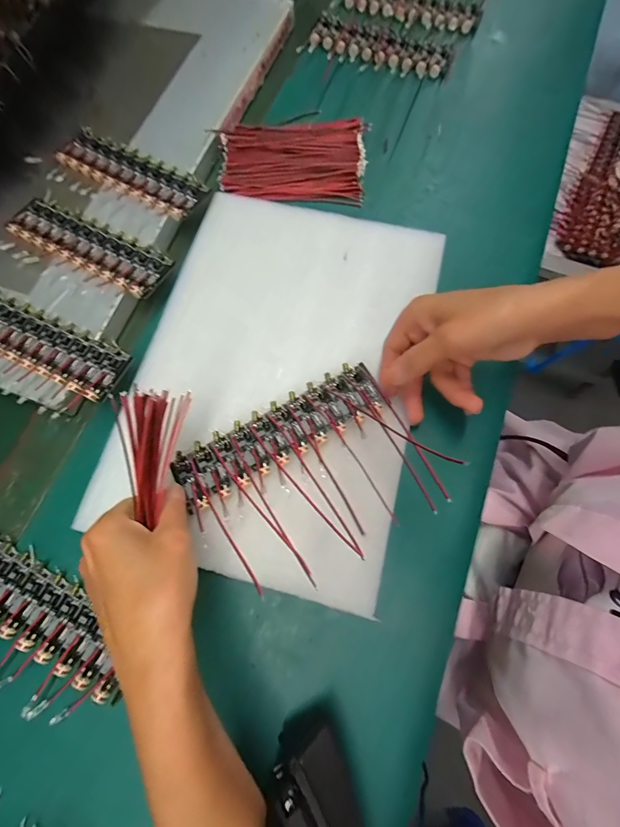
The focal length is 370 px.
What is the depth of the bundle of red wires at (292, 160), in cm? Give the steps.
Endpoints: (223, 158), (366, 162)
Physical size ≈ 14.0 cm
Size in pixels = √((366 - 223)² + (162 - 158)²) = 143 px
Depth = focal length · physical size / size in pixels = 370 · 14.0 / 143 = 36.2 cm
